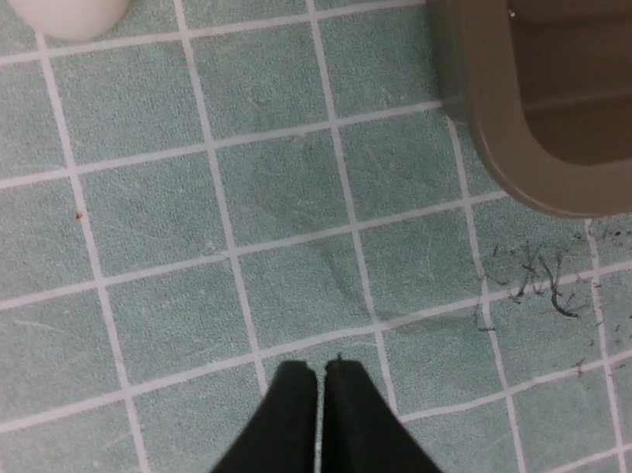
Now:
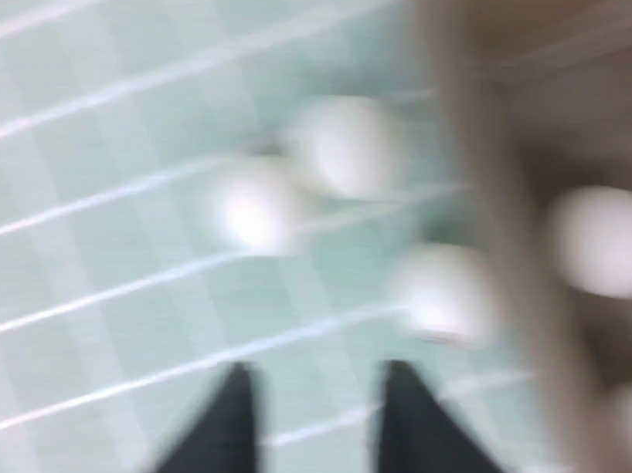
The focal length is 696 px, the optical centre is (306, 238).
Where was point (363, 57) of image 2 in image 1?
out of view
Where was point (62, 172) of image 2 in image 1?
out of view
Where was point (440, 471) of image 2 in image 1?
on the gripper
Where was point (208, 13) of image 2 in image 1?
out of view
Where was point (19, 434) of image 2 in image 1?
out of view
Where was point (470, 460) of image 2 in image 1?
on the gripper
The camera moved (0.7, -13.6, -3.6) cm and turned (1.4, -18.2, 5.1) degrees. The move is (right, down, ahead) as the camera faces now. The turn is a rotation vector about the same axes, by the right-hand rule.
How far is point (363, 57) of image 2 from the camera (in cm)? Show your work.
In image 1: out of view, so can't triangulate
Estimated depth ≈ 28.1 cm
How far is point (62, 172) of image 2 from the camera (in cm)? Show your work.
In image 1: out of view, so can't triangulate
Estimated depth ≈ 29.1 cm
